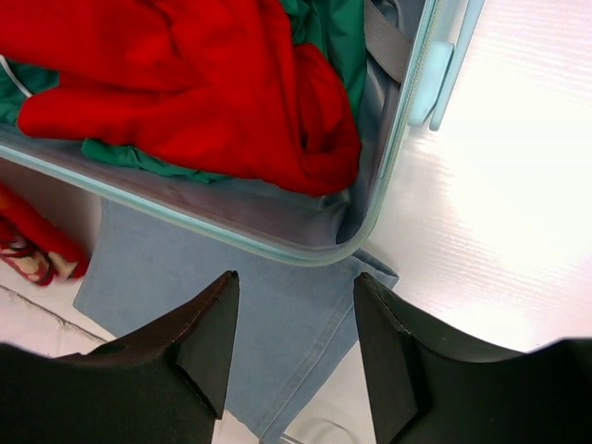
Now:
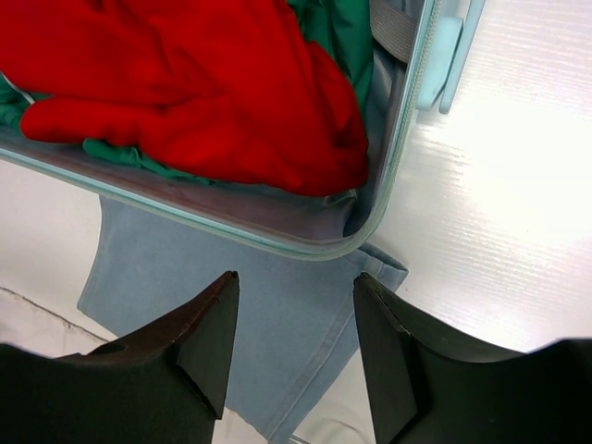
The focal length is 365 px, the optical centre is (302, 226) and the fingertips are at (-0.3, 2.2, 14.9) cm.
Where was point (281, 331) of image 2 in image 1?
[275, 332]
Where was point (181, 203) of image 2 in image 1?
[181, 206]
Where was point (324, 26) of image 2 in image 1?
[319, 33]
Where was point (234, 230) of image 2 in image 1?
[231, 234]
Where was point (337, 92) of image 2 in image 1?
[328, 94]
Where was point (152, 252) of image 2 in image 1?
[150, 253]
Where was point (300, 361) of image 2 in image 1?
[292, 361]
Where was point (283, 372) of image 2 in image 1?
[276, 372]
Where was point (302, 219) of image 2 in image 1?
[297, 225]
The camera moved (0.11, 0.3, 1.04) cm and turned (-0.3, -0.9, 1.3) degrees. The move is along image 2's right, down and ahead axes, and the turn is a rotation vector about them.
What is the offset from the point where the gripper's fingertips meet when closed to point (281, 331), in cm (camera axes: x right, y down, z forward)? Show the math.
Same point in image 1: (275, 332)
Lens distortion: small
Without the rotation = (275, 332) rotated by (0.3, 0.9, -1.3) degrees = (283, 330)
Parallax in x = 283 − 281 = 2 px, too small to triangulate
Depth by eye ≈ 32.1 cm
Right of the camera = (x − centre x) × depth / focal length = (281 − 302) × 32.1 / 365 = -1.8 cm
Down from the camera = (y − centre y) × depth / focal length = (331 − 226) × 32.1 / 365 = 9.2 cm
Offset = (right, down, depth) − fingertips = (-1.8, 9.2, 32.1) − (-0.3, 2.2, 14.9) = (-1.5, 7.0, 17.2) cm
Between the fingers? no
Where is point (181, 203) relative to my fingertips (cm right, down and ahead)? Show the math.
Same point in image 1: (181, 206)
Lens distortion: small
Without the rotation = (181, 206) rotated by (0.3, 0.9, -1.3) degrees = (187, 207)
Parallax in x = 187 − 181 = 6 px, too small to triangulate
Depth by eye ≈ 23.0 cm
Right of the camera = (x − centre x) × depth / focal length = (181 − 302) × 23.0 / 365 = -7.6 cm
Down from the camera = (y − centre y) × depth / focal length = (203 − 226) × 23.0 / 365 = -1.4 cm
Offset = (right, down, depth) − fingertips = (-7.6, -1.4, 23.0) − (-0.3, 2.2, 14.9) = (-7.3, -3.6, 8.1) cm
Between the fingers? no
